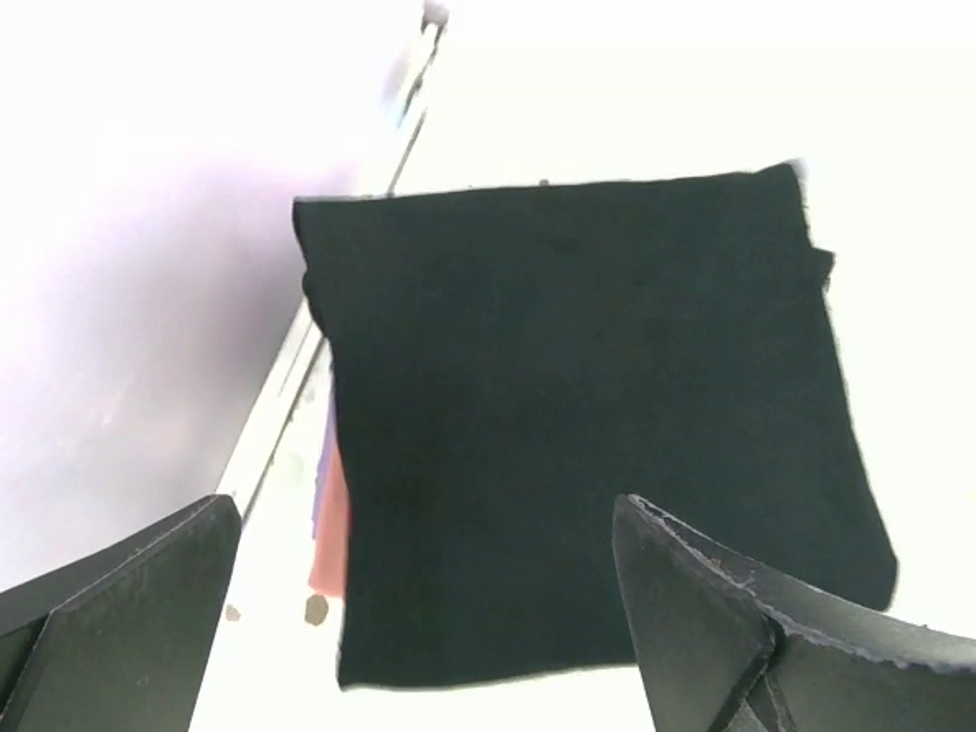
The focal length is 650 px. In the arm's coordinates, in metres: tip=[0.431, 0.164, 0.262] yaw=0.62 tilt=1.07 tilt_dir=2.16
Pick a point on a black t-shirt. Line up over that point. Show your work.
Black t-shirt: pixel (580, 413)
Going straight down, the gripper lands at: (417, 529)
Error right in the image: about 0.076 m
Error up in the image: about 0.054 m
Image right, in the arm's axes = (cos(yaw), sin(yaw)) = (cos(0.62), sin(0.62)) = (0.814, 0.581)
Image up, in the arm's axes = (-sin(yaw), cos(yaw)) = (-0.581, 0.814)
Move = error right * image right + error up * image up = 0.076 * (0.814, 0.581) + 0.054 * (-0.581, 0.814) = (0.030, 0.088) m
New position = tip + move = (0.431, 0.164) + (0.030, 0.088) = (0.461, 0.252) m
Length of the move = sqrt(0.030^2 + 0.088^2) = 0.093 m
Lined up before the move (within 0.02 m)? 0.093 >= 0.02, so no
